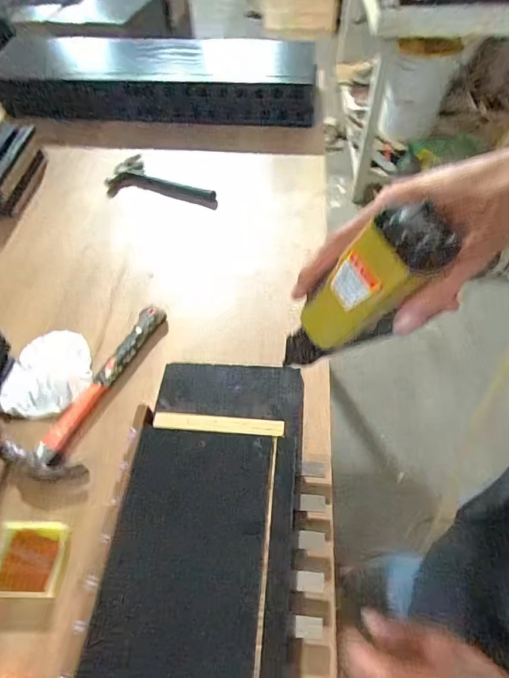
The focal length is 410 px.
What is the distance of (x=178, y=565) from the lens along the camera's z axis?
400 mm

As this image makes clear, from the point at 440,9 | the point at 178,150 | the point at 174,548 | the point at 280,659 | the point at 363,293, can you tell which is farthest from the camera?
the point at 440,9

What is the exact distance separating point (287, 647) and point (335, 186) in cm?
223.9

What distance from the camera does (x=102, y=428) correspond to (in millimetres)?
508

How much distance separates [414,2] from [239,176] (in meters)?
1.430

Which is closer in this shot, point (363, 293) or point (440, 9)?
point (363, 293)

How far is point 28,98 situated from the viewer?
0.907 meters

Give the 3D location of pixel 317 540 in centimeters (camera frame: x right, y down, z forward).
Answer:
(6.4, 20.7, 41.6)

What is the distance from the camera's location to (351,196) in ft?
7.456

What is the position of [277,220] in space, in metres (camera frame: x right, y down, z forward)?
(0.040, -0.205, 0.725)

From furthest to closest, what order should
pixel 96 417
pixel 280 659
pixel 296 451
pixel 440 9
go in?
pixel 440 9
pixel 96 417
pixel 296 451
pixel 280 659

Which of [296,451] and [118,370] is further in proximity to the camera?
[118,370]

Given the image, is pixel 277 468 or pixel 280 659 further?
pixel 277 468

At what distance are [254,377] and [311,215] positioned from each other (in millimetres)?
331

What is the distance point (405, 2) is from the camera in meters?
1.596

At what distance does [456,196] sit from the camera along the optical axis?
243 mm

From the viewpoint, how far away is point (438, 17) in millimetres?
1655

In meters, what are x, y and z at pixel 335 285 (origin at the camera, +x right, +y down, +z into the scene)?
(0.050, -0.033, 0.254)

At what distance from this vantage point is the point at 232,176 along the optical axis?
2.571 feet

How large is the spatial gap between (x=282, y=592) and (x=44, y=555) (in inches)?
9.87

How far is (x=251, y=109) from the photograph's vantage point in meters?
0.873

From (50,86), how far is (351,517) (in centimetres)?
140.5

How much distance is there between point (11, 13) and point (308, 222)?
2338mm
